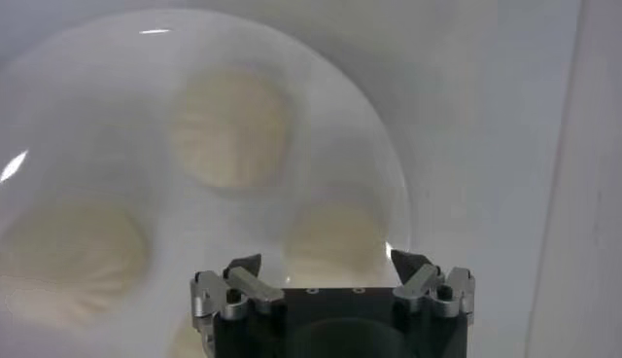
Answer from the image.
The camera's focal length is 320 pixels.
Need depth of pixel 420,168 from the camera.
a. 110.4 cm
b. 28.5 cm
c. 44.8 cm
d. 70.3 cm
b. 28.5 cm
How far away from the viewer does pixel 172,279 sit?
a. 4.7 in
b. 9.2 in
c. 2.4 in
b. 9.2 in
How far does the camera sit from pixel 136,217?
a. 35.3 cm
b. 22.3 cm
b. 22.3 cm
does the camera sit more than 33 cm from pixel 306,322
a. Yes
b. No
b. No
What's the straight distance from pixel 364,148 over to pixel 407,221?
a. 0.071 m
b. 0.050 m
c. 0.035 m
a. 0.071 m
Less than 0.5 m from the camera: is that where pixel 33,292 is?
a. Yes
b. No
a. Yes
